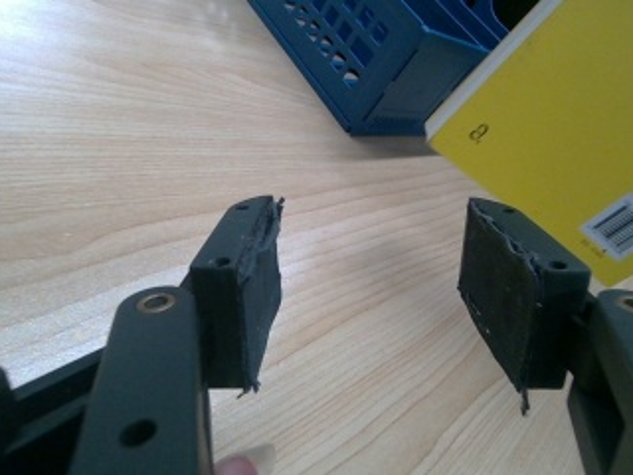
**Compare point x=133, y=222 with point x=58, y=315: which one is closer to the camera?**
point x=58, y=315

**Estimate depth: point x=420, y=28. I need it in inches. Number only.**
10.3

**Would you say point x=335, y=420 sits under 10 inches away from the camera? Yes or no?**
yes

**How far is point x=335, y=420 away from point x=133, y=222 (inches)? Number only.**
4.5

